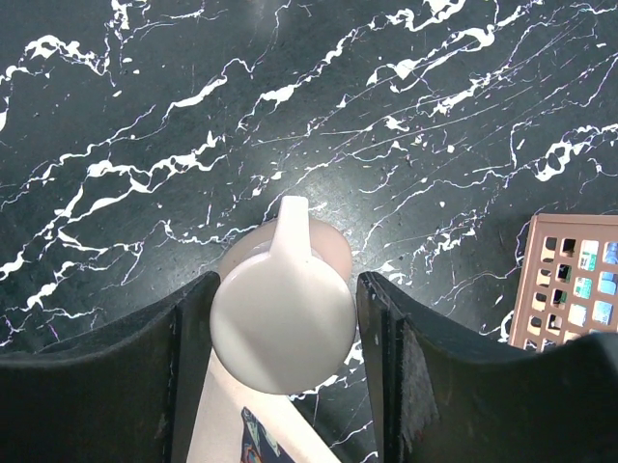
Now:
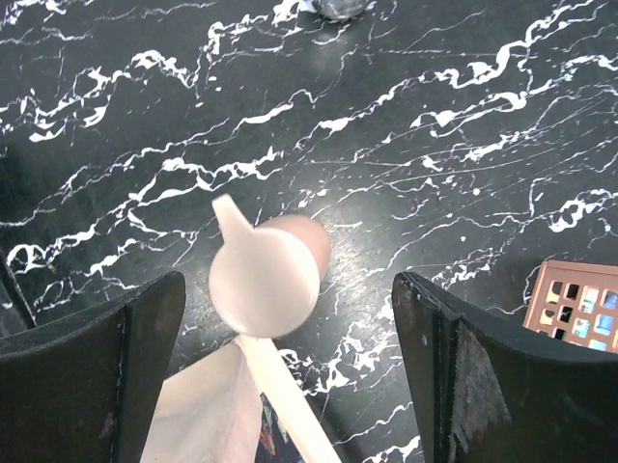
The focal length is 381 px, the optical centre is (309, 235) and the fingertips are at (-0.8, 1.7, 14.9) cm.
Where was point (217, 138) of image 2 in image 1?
[146, 130]
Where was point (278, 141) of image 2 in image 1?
[217, 123]
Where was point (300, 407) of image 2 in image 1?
[290, 414]
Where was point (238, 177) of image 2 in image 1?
[178, 172]
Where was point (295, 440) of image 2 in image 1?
[289, 450]
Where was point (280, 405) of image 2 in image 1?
[267, 417]
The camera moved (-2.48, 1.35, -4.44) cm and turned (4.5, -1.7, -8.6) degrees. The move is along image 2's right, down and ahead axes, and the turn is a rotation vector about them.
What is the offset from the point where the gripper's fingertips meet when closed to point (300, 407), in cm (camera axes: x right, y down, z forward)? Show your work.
Same point in image 1: (290, 414)
Lens distortion: small
With the camera's turn undone = (290, 414) rotated by (-4.5, 1.7, 8.6) degrees = (271, 447)
Parallax in y = 447 − 407 = 40 px
Pixels from centre = 447 − 235 = 212 px
Depth = (focal length × move down − pixels from centre × move ahead) / parallax = (381 × 1.35 − 212 × (-4.44)) / 40 = (514.35 − (-941.28)) / 40 = 1455.63 / 40 = 36.4 cm
Right of the camera ≈ -0.9 cm
Down from the camera ≈ 16.7 cm
Offset = (right, down, depth) − fingertips = (-0.9, 16.7, 36.4) − (-0.8, 1.7, 14.9) = (-0.1, 15.0, 21.5) cm
Would closing now pinch that exact spot? no
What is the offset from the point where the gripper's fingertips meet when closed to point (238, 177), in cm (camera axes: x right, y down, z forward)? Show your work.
Same point in image 1: (178, 172)
Lens distortion: small
With the camera's turn undone = (178, 172) rotated by (-4.5, 1.7, 8.6) degrees = (200, 185)
Parallax in x = 200 − 238 = -38 px
Pixels from centre = 200 − 309 = -109 px
Depth = (focal length × move right − pixels from centre × move ahead) / parallax = (381 × (-2.48) − (-109) × (-4.44)) / (-38) = (-944.88 − 483.96) / (-38) = -1428.84 / (-38) = 37.6 cm
Right of the camera = (x − centre x) × depth / focal length = (238 − 309) × 37.6 / 381 = -7.0 cm
Down from the camera = (y − centre y) × depth / focal length = (177 − 235) × 37.6 / 381 = -5.7 cm
Offset = (right, down, depth) − fingertips = (-7.0, -5.7, 37.6) − (-0.8, 1.7, 14.9) = (-6.2, -7.4, 22.7) cm
Would closing now pinch that exact spot? no
